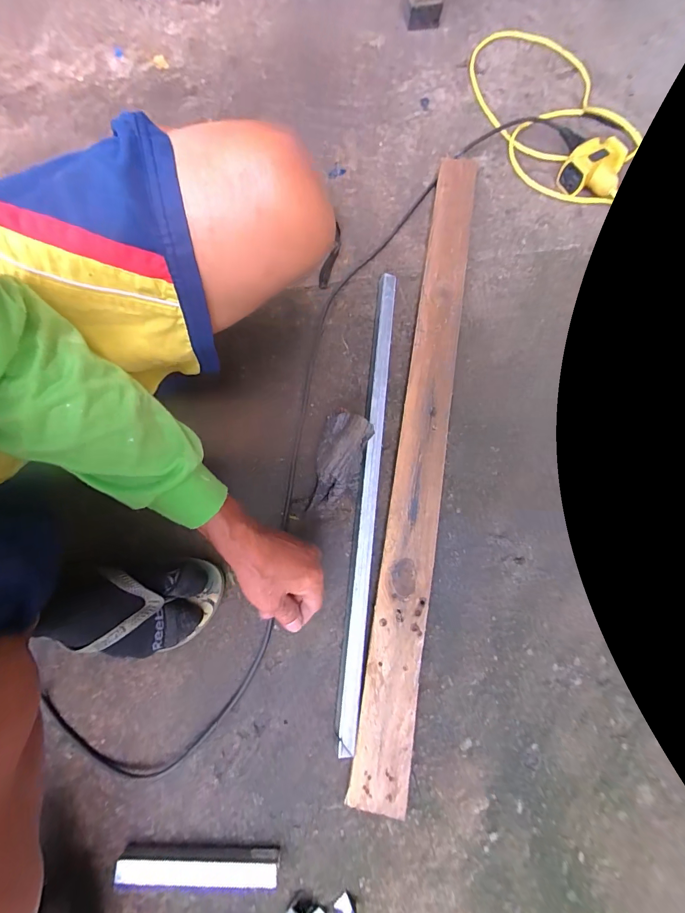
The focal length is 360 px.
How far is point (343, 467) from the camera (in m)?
0.426
